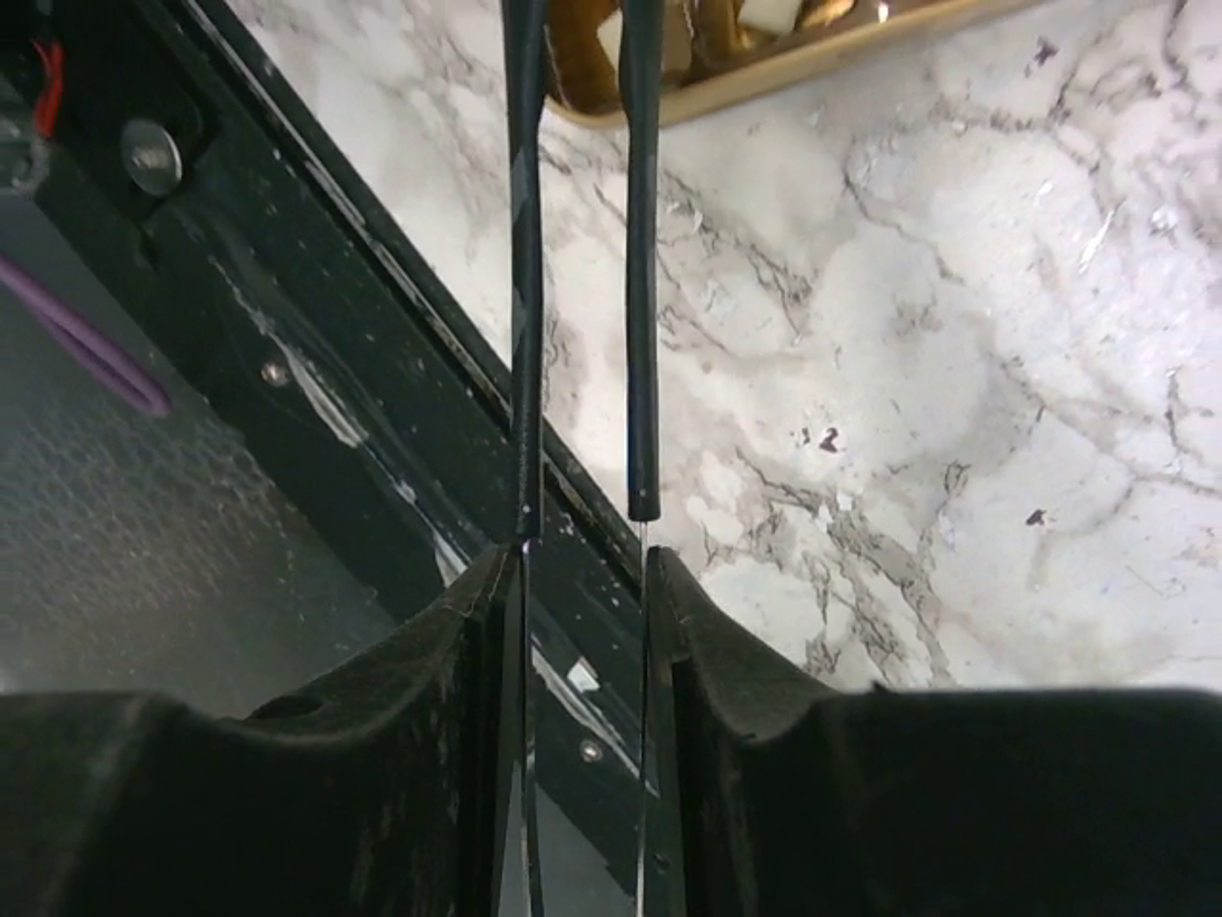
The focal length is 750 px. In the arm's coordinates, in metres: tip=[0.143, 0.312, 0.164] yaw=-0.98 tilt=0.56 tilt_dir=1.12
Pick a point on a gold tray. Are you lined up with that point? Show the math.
Gold tray: pixel (722, 65)
Going straight down, the gripper lands at: (723, 365)
Offset right in the picture ≈ 0.007 m
Offset up in the picture ≈ 0.096 m
Picture right, in the arm's axes = (cos(yaw), sin(yaw)) = (cos(-0.98), sin(-0.98)) = (0.557, -0.830)
Picture up, in the arm's axes = (-sin(yaw), cos(yaw)) = (0.830, 0.557)
Move = offset right × picture right + offset up × picture up = 0.007 × (0.557, -0.830) + 0.096 × (0.830, 0.557) = (0.084, 0.048) m
Goal = tip + move = (0.143, 0.312) + (0.084, 0.048) = (0.227, 0.360) m
Distance to move = √(0.084² + 0.048²) = 0.097 m
Lined up (within 0.02 m)? 0.097 ≥ 0.02, so no
